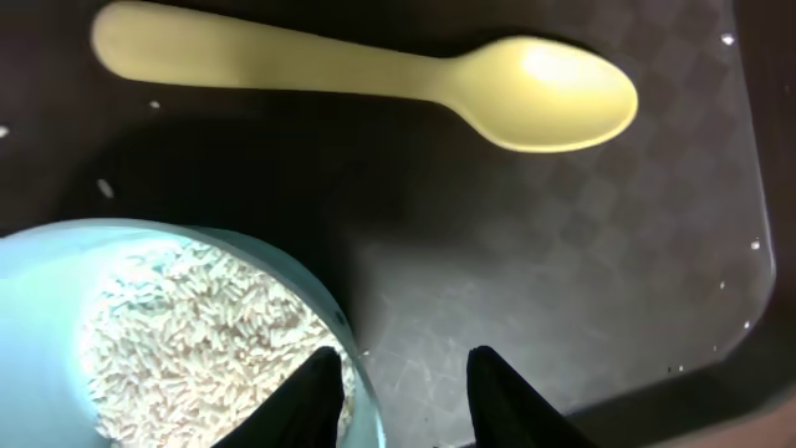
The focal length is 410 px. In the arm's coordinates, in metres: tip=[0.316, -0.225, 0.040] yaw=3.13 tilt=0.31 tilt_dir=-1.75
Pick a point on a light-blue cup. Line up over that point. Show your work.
Light-blue cup: at (40, 354)
Going straight down, the gripper lands at: (391, 301)
Gap right in the picture ~ -0.101 m
Gap up in the picture ~ -0.008 m
Picture right, in the arm's axes = (cos(yaw), sin(yaw)) = (cos(3.13), sin(3.13)) = (-1.000, 0.012)
Picture up, in the arm's axes = (-sin(yaw), cos(yaw)) = (-0.012, -1.000)
Move = gap right * picture right + gap up * picture up = -0.101 * (-1.000, 0.012) + (-0.008) * (-0.012, -1.000) = (0.101, 0.007) m
Target = tip + move = (0.316, -0.225) + (0.101, 0.007) = (0.417, -0.218) m
Length of the move = sqrt(0.101**2 + 0.007**2) = 0.101 m
Lined up before moving (within 0.02 m)? 0.101 >= 0.02, so no
